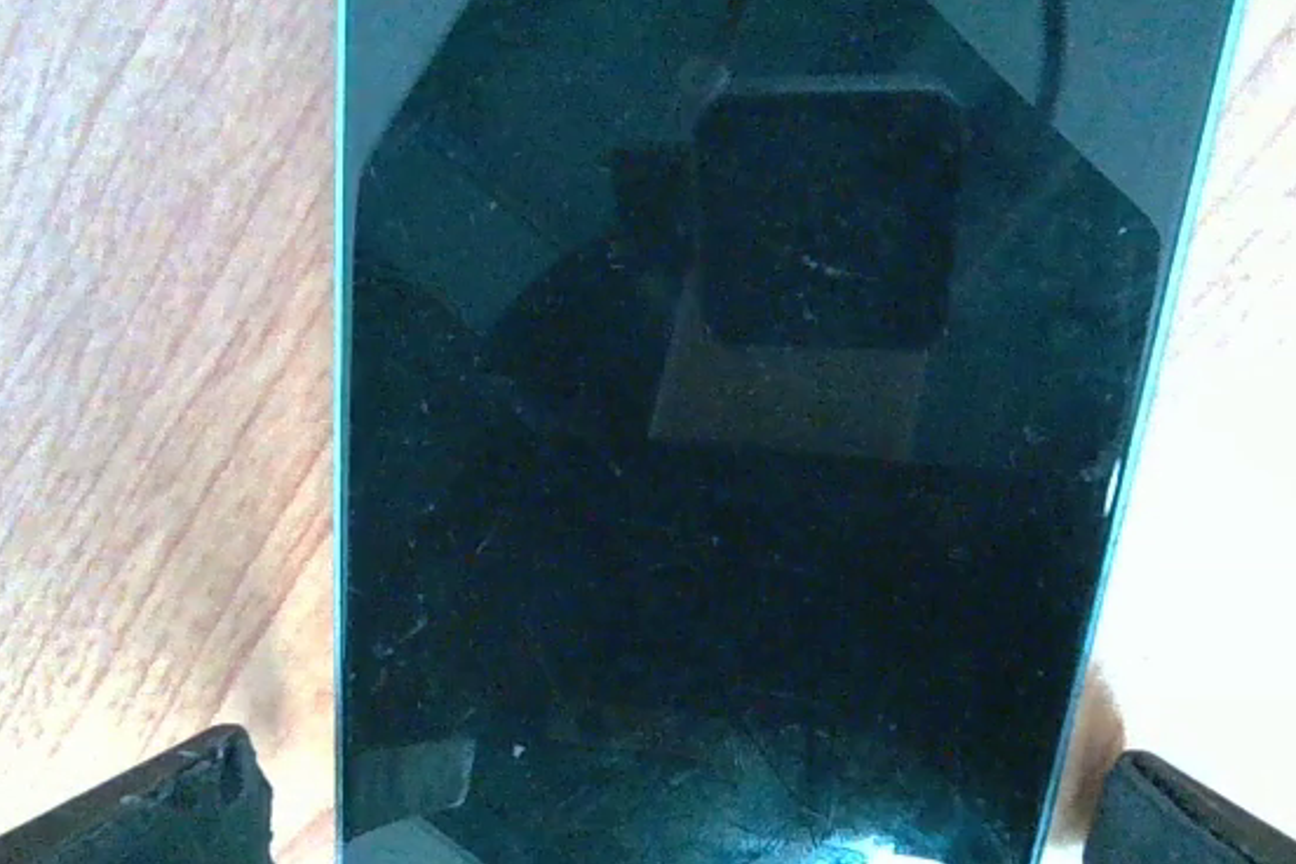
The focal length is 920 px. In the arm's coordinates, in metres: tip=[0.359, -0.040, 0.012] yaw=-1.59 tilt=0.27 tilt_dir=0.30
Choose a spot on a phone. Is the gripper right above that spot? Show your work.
Phone: pixel (761, 235)
Spot straight below the gripper: (684, 778)
Error right in the image ≈ 0.007 m
Error up in the image ≈ 0.055 m
Image right, in the arm's axes = (cos(yaw), sin(yaw)) = (cos(-1.59), sin(-1.59)) = (-0.019, -1.000)
Image up, in the arm's axes = (-sin(yaw), cos(yaw)) = (1.000, -0.019)
Move = error right × image right + error up × image up = 0.007 × (-0.019, -1.000) + 0.055 × (1.000, -0.019) = (0.055, -0.008) m
New position = tip + move = (0.359, -0.040) + (0.055, -0.008) = (0.414, -0.048) m
Length of the move = √(0.055² + (-0.008)²) = 0.056 m
Lined up (within 0.02 m)? 0.056 ≥ 0.02, so no
